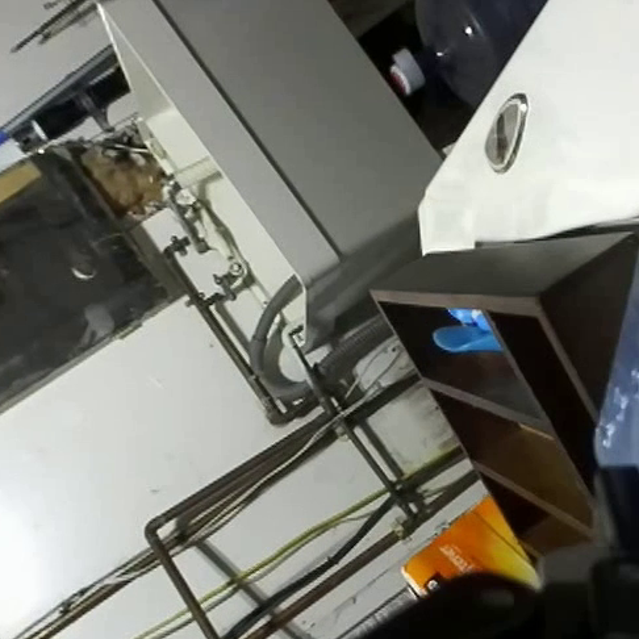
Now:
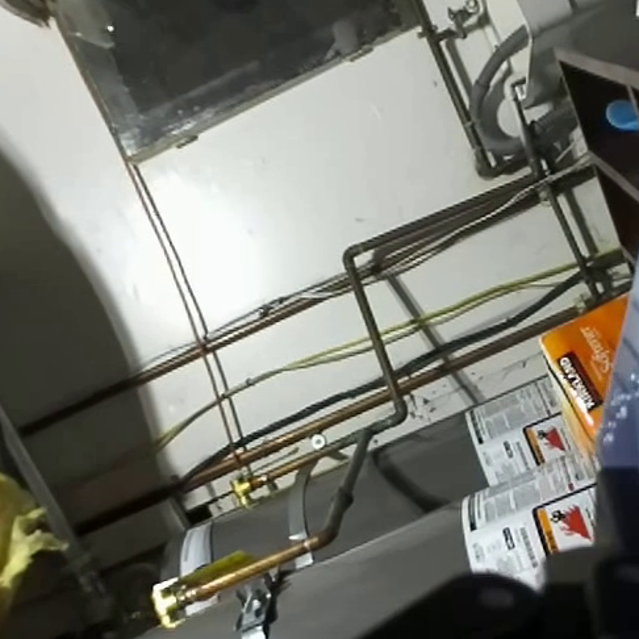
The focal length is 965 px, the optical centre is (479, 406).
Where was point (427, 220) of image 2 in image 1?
[228, 477]
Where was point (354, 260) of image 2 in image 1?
[157, 533]
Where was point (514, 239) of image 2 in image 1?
[319, 478]
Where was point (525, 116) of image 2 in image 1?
[307, 360]
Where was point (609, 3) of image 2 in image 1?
[371, 248]
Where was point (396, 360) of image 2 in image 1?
[220, 627]
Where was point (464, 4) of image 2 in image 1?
[228, 269]
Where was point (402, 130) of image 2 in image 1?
[186, 395]
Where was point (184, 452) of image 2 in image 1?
out of view
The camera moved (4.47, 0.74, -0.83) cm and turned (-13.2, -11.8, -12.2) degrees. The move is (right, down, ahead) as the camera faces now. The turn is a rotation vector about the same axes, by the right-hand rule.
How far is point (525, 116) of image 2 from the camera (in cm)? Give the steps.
In image 1: (307, 360)
Lens distortion: small
With the camera's turn undone = (307, 360) rotated by (13.2, 11.8, 12.2) degrees = (542, 118)
Shift in x = 542 − 525 = 17 px
Pixels from centre = 542 − 479 = 63 px
Depth = (focal length × move right − pixels from centre × move ahead) ÷ shift = (965 × 4.47 − 63 × (-0.83)) ÷ 17 = (4313.55 − (-52.29)) ÷ 17 = 4365.84 ÷ 17 = 256.8 cm
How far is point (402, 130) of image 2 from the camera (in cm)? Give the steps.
In image 1: (186, 395)
Lens distortion: small
With the camera's turn undone = (186, 395) rotated by (13.2, 11.8, 12.2) degrees = (418, 133)
Shift in x = 418 − 402 = 16 px
Pixels from centre = 418 − 479 = -61 px
Depth = (focal length × move right − pixels from centre × move ahead) ÷ shift = (965 × 4.47 − (-61) × (-0.83)) ÷ 16 = (4313.55 − 50.63) ÷ 16 = 4262.92 ÷ 16 = 266.4 cm
